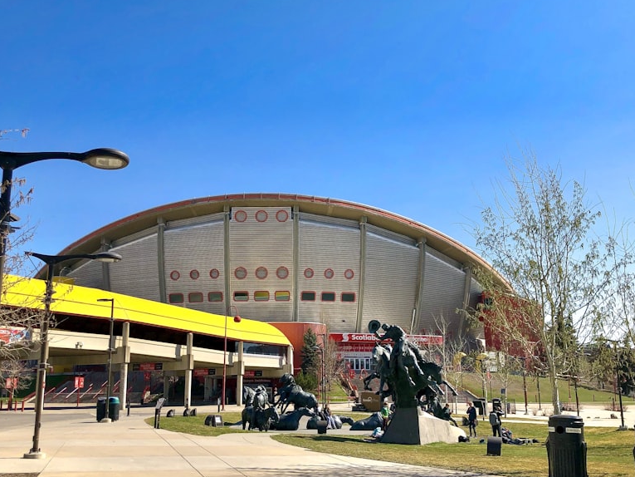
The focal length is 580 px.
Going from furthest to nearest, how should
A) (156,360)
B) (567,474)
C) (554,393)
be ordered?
(156,360) > (554,393) > (567,474)

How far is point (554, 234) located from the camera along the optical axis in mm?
17323

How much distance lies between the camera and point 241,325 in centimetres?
6646

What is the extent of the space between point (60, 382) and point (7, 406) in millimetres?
30927

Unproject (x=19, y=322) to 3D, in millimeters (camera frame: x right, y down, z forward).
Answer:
(-6963, 1956, 13293)

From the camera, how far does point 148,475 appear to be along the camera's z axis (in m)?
11.9

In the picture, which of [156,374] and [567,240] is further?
[156,374]

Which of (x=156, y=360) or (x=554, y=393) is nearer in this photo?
(x=554, y=393)

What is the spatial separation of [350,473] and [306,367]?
64.2 m

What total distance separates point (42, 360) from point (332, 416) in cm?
1745

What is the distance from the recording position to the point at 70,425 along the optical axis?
26.8 meters

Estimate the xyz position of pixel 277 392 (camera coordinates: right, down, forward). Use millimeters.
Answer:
(-2103, 8125, 30124)

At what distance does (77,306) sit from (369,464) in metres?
36.8

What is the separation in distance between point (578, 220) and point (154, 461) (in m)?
13.6

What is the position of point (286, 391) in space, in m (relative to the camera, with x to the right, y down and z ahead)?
(-1.54, 7.65, 28.52)

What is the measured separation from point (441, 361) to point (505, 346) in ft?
187

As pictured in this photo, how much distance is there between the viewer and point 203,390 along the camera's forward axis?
73.3 m

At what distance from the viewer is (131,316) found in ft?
162

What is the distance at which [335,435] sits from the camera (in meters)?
25.6

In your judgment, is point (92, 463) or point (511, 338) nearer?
point (92, 463)

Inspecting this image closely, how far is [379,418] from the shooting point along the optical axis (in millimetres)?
29461

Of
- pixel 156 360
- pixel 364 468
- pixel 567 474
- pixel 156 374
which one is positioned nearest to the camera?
pixel 567 474

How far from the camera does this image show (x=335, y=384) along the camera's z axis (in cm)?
7698
